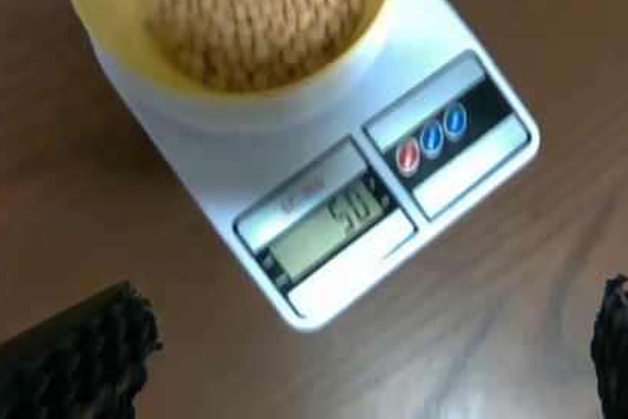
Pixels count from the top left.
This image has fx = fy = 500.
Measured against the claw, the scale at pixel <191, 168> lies left.
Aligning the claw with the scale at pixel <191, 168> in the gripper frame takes 0.083 metres to the left and 0.036 metres down.
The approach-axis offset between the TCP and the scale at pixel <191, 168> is 0.124 metres.
